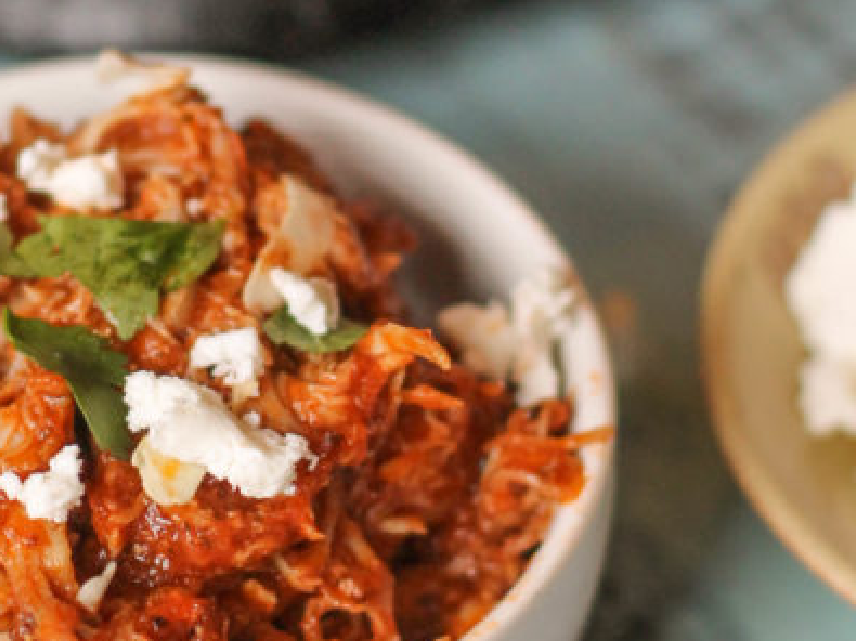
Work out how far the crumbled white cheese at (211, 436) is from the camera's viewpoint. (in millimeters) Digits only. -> 375
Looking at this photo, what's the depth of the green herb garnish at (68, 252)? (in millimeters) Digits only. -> 395
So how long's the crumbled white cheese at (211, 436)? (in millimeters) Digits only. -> 20
